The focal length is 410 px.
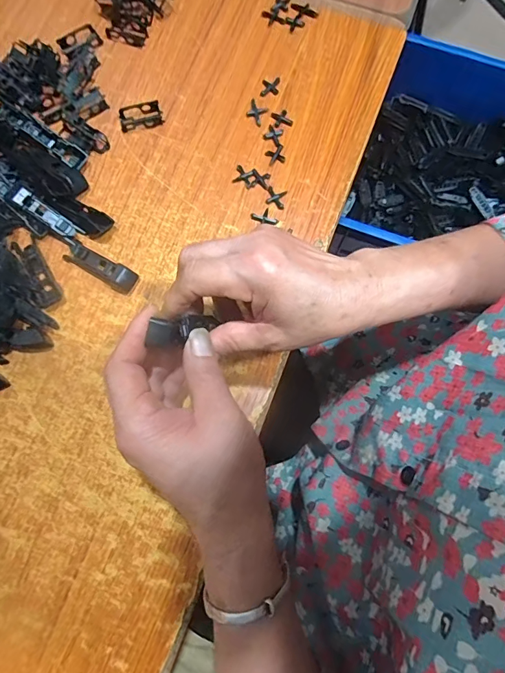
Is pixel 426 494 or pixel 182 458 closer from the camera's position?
pixel 182 458

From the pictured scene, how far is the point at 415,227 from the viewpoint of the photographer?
79.1 centimetres

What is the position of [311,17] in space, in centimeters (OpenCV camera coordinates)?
(6.0, -32.1, 41.2)

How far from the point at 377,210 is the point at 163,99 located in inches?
20.93

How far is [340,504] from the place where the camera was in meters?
0.331

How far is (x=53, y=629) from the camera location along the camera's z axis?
0.971 ft

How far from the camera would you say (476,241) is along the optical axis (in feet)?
0.921

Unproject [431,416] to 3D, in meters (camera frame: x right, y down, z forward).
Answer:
(0.121, 0.054, 0.276)

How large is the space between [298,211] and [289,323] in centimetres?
16.0

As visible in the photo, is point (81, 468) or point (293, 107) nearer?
point (81, 468)

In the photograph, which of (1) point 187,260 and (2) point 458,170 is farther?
(2) point 458,170

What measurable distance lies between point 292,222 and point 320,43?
194mm

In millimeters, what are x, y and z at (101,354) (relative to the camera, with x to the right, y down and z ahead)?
(-126, 15, 342)

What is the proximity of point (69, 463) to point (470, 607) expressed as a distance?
28.1cm

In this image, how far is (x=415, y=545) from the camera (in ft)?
0.801

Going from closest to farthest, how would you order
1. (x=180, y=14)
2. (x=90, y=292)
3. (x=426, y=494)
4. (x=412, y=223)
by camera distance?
(x=426, y=494), (x=90, y=292), (x=180, y=14), (x=412, y=223)

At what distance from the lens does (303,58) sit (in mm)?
400

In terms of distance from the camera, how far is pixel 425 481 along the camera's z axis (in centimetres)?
25.1

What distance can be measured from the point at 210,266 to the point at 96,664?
292mm

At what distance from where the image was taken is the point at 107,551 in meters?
0.309

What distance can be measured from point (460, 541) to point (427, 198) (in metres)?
0.749

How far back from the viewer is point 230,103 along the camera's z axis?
15.45 inches

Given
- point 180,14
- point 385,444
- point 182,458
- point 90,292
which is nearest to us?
point 182,458
